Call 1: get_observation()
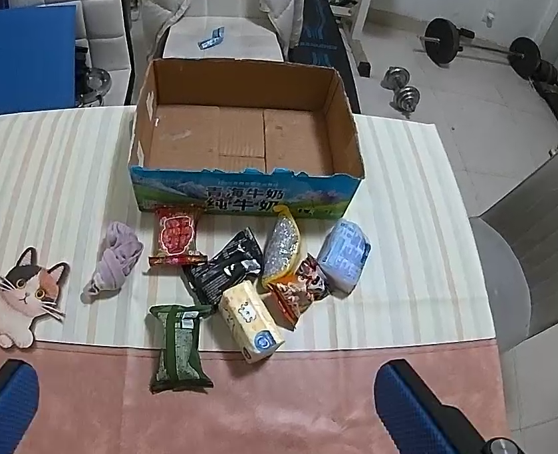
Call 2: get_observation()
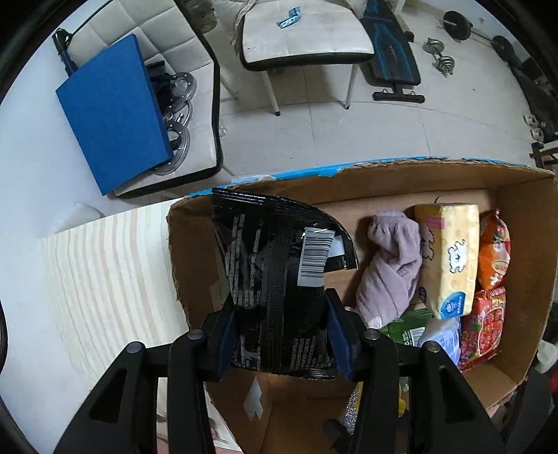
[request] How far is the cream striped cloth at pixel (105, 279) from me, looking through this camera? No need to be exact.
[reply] 25 cm
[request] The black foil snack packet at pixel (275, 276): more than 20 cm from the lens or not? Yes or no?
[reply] no
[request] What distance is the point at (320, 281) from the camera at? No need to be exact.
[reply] 10 cm
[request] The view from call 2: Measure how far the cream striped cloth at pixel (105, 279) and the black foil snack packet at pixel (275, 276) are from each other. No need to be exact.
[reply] 31 cm
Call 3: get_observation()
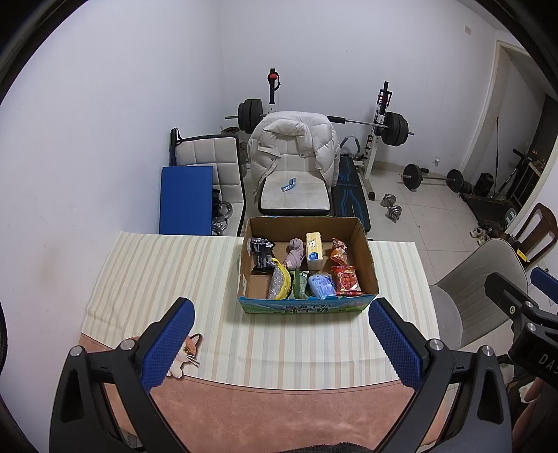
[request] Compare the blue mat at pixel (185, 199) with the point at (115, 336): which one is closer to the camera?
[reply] the point at (115, 336)
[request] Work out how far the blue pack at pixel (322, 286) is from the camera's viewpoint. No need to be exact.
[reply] 54 cm
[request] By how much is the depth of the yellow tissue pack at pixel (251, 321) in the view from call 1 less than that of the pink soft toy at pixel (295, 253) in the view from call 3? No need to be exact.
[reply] 9 cm
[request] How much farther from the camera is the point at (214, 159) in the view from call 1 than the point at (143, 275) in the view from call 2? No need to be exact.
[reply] 44 cm
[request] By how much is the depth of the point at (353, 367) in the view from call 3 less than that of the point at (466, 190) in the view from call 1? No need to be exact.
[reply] 132 cm
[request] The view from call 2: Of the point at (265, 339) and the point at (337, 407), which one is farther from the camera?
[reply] the point at (337, 407)
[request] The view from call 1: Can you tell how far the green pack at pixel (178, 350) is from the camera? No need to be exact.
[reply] 49 cm
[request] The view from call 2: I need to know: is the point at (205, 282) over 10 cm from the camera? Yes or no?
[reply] yes
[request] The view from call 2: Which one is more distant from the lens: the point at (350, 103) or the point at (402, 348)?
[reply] the point at (350, 103)
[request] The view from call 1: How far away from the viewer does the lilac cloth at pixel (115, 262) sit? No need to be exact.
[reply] 56 cm
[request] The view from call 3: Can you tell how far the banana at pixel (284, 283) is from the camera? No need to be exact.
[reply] 54 cm
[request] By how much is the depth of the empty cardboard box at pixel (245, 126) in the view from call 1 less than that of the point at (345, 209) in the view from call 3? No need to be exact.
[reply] 90 cm
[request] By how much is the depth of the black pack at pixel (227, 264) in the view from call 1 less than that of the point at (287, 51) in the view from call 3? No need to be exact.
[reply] 81 cm
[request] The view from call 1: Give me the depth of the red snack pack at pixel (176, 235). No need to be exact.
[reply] 59 cm
